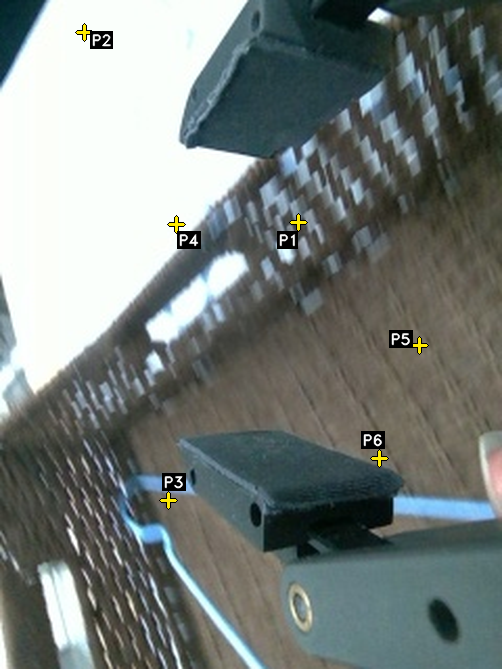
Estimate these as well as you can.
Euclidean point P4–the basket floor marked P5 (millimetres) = 226
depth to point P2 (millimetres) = 505
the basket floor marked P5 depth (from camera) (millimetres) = 246
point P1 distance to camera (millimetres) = 226
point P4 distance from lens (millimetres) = 379
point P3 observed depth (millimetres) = 351
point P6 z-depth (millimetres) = 255
